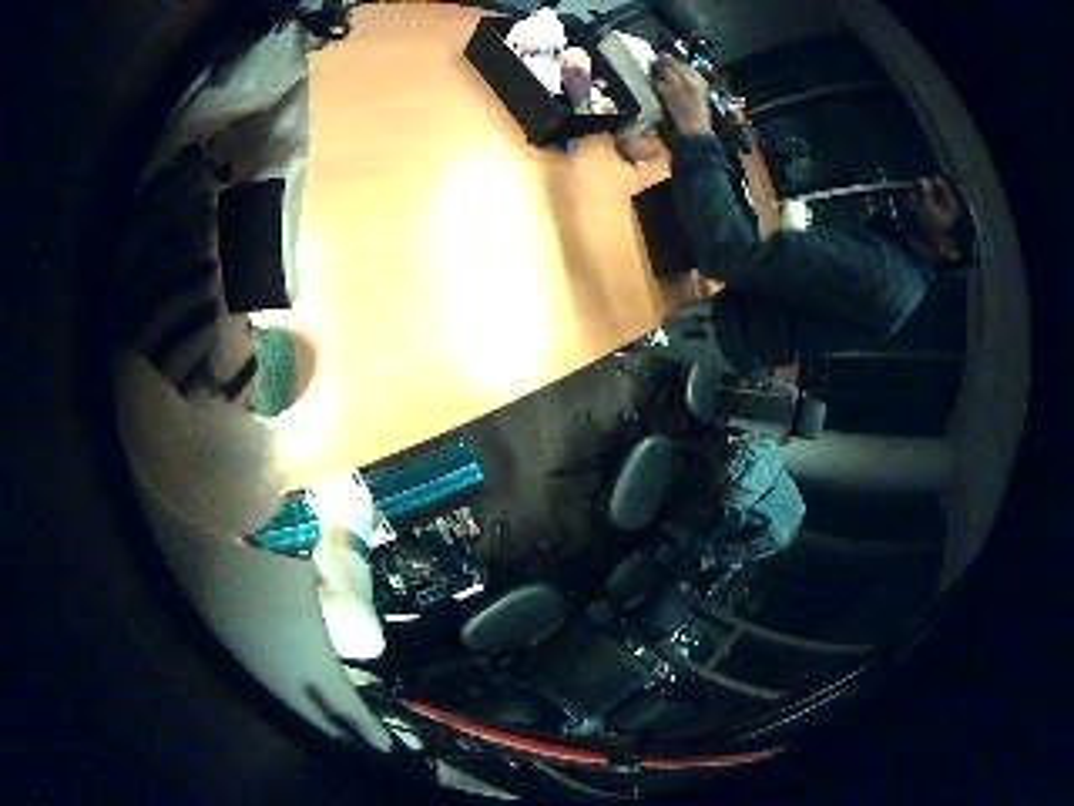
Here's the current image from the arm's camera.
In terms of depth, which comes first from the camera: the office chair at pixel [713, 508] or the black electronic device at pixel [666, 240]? The black electronic device.
